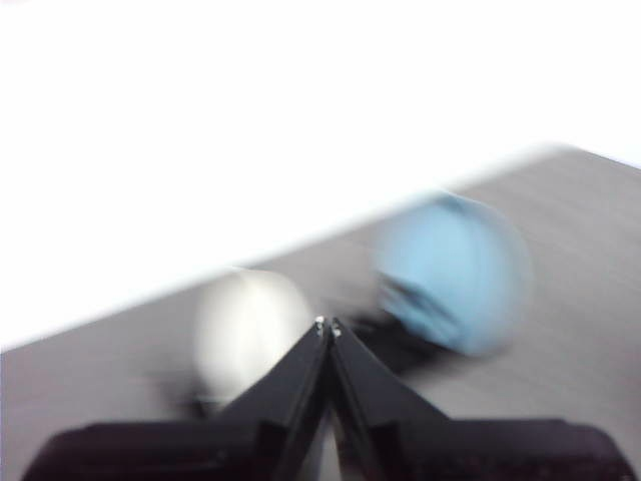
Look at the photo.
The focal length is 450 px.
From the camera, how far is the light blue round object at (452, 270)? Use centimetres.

61.3 cm.

